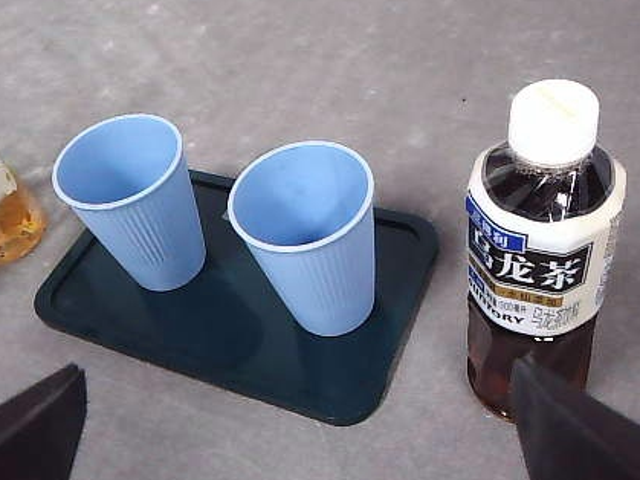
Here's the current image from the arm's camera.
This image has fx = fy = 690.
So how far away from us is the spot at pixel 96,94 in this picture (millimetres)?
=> 656 mm
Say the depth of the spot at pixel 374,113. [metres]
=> 0.573 m
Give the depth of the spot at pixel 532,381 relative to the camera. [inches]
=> 4.5 in
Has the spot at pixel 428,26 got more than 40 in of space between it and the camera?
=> No
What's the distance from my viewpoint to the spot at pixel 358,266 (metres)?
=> 0.395 m
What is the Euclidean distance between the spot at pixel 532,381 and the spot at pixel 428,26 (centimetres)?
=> 56.6 cm
